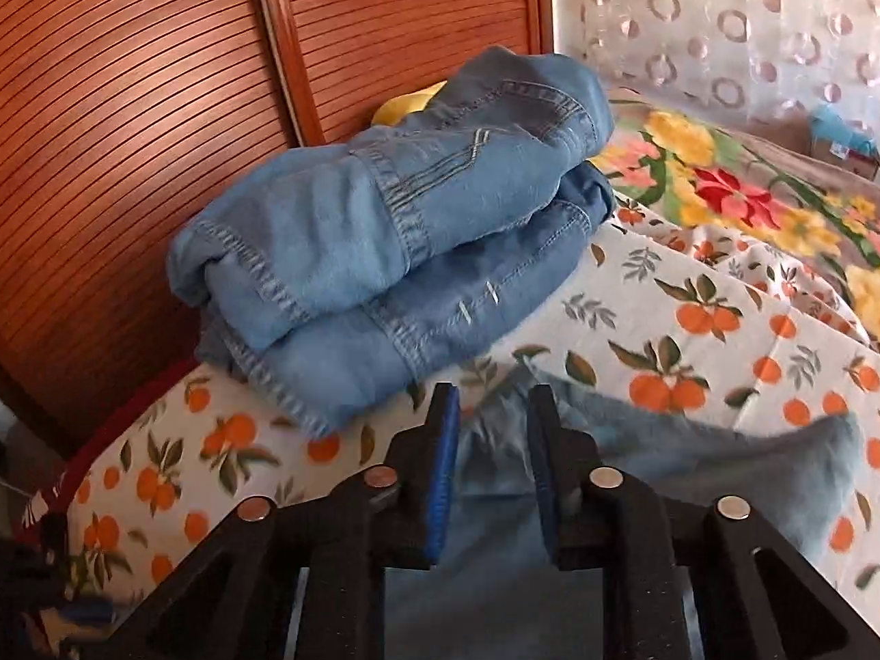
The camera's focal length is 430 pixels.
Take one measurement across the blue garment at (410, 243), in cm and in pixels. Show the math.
True size ≈ 13.4 cm
Opposite edges: (355, 138), (471, 357)
Size in pixels = sqrt((471 - 355)^2 + (357 - 138)^2) = 248 px
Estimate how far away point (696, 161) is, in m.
0.891
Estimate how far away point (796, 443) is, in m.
0.146
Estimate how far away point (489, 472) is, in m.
0.166
